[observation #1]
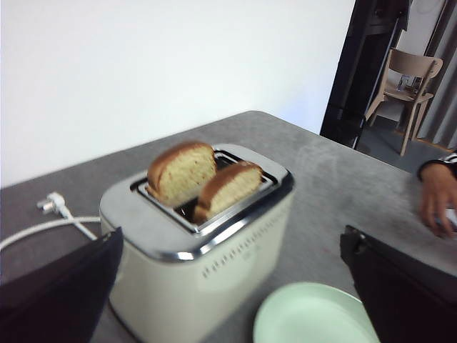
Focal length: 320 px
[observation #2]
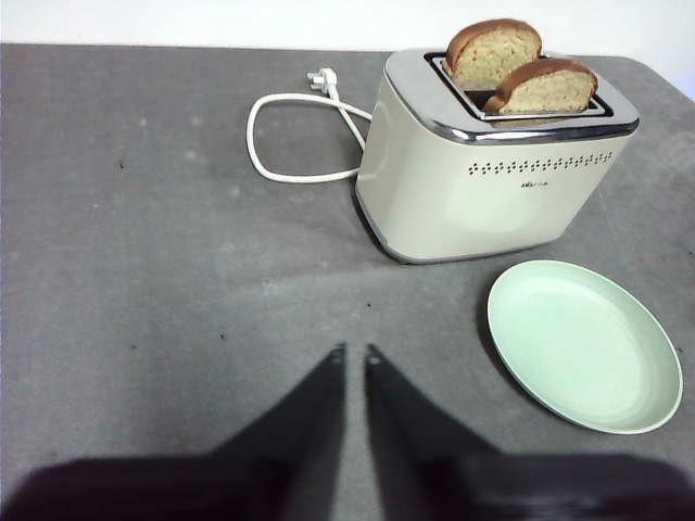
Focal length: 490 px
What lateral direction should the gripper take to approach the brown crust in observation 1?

left

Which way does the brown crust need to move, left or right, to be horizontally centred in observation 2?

left

